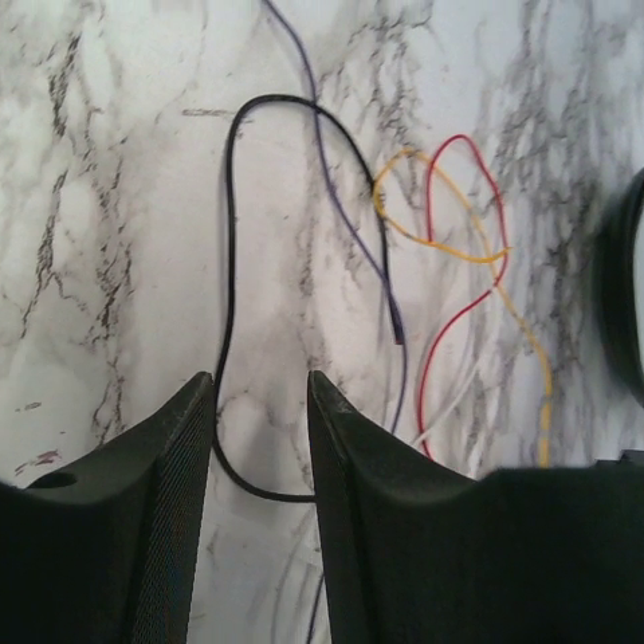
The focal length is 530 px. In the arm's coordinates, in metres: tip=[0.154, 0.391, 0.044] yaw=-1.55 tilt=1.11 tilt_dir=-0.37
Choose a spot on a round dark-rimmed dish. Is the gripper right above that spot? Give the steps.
Round dark-rimmed dish: pixel (617, 240)
Going straight down, the gripper lands at: (199, 387)
Gap right in the image ≈ 0.321 m
Gap up in the image ≈ 0.096 m
Image right, in the arm's axes = (cos(yaw), sin(yaw)) = (cos(-1.55), sin(-1.55)) = (0.021, -1.000)
Image up, in the arm's axes = (-sin(yaw), cos(yaw)) = (1.000, 0.021)
Move = gap right · image right + gap up · image up = 0.321 · (0.021, -1.000) + 0.096 · (1.000, 0.021) = (0.103, -0.319) m
Goal = tip + move = (0.154, 0.391) + (0.103, -0.319) = (0.257, 0.072) m
Distance to move = √(0.103² + (-0.319)²) = 0.335 m
Lined up (within 0.02 m)? 0.335 ≥ 0.02, so no
